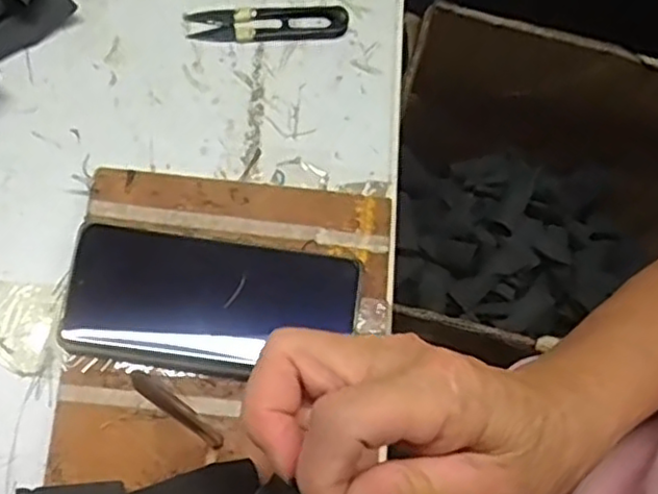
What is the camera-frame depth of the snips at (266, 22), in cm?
45.0
